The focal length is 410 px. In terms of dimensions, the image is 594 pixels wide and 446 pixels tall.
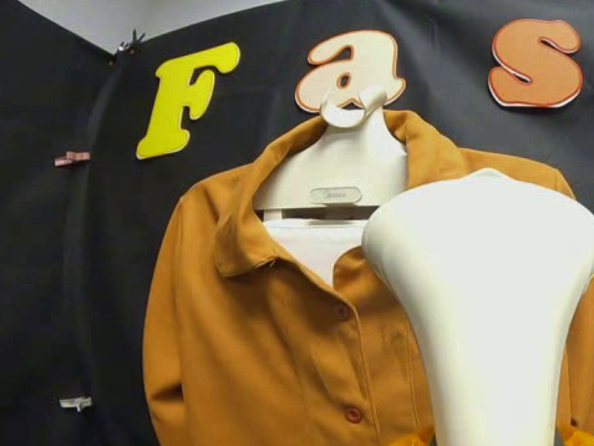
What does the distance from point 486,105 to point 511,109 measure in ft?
0.17

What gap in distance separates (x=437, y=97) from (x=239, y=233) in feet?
1.92

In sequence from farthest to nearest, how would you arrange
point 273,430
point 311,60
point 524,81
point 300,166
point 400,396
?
point 311,60 > point 524,81 > point 300,166 > point 273,430 > point 400,396

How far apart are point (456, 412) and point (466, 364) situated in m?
0.02

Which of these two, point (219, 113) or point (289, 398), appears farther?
point (219, 113)

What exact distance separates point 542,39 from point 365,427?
89.0cm

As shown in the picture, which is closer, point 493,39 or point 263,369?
point 263,369

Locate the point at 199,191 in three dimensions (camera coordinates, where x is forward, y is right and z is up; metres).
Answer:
(0.432, -0.108, 0.038)

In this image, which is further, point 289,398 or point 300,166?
point 300,166

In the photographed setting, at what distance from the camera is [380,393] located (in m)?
0.29

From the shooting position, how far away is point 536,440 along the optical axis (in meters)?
0.09

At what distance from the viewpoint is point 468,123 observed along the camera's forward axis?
0.72m

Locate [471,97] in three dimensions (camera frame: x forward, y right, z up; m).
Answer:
(0.725, 0.322, 0.293)

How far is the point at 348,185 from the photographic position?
14.09 inches

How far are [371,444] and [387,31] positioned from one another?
878 mm

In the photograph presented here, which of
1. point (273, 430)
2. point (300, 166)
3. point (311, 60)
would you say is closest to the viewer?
point (273, 430)

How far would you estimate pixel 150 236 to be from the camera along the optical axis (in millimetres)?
923

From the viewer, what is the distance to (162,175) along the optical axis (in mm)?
941

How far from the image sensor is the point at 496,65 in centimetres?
71.8

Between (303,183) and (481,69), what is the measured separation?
0.59m

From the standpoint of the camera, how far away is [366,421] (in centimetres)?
29.0

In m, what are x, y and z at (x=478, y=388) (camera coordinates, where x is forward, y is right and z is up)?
(0.098, 0.047, -0.054)

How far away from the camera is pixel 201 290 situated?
14.87 inches
